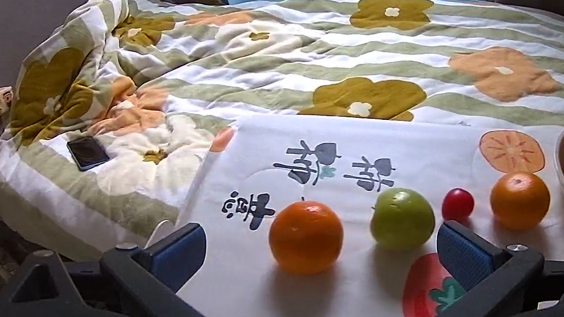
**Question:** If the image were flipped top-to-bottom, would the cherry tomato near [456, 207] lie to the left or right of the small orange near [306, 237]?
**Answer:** right

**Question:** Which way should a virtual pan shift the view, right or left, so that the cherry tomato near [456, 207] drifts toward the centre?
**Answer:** right

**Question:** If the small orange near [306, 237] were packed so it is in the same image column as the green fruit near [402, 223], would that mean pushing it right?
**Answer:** yes

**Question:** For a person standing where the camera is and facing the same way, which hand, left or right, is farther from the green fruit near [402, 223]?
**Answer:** left

